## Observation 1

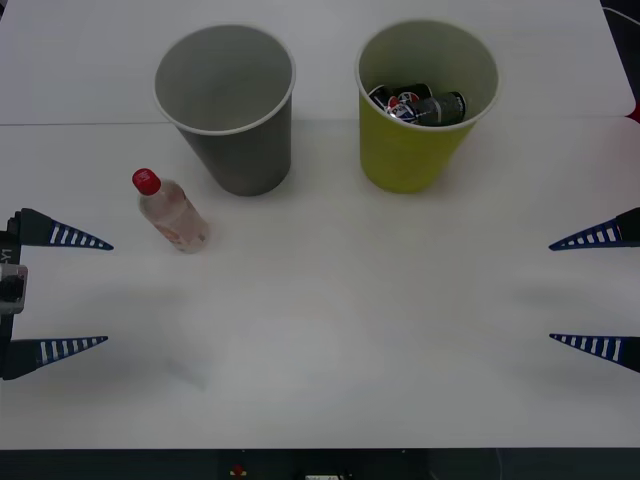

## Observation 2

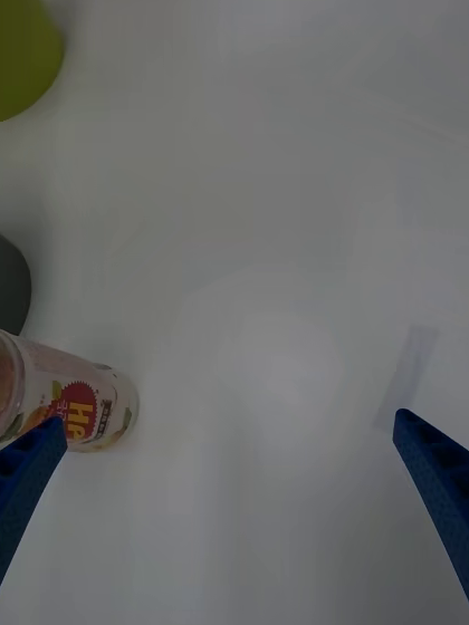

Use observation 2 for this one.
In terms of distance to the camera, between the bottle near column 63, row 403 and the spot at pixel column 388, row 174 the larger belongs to the spot at pixel column 388, row 174.
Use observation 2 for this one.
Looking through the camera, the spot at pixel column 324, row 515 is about 0.307 m away.
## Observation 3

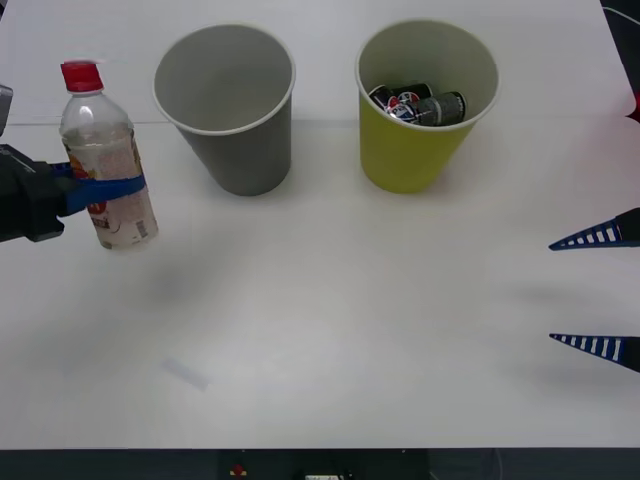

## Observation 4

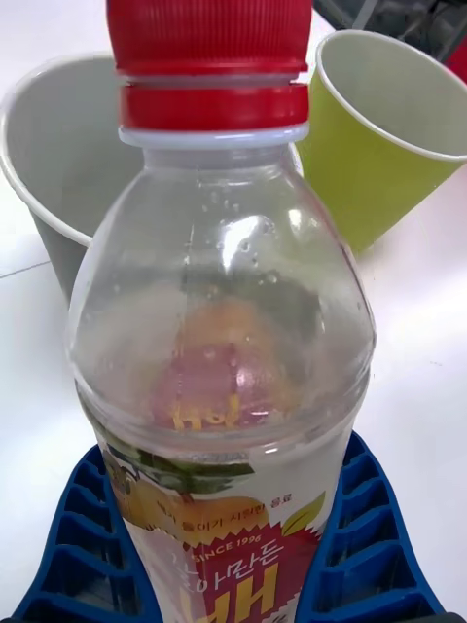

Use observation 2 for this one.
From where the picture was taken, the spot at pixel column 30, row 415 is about 0.235 m away.
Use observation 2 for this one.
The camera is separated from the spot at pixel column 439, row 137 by 0.360 m.
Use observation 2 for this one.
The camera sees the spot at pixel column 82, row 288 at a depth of 0.396 m.
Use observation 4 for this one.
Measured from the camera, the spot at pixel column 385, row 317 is 0.544 m away.
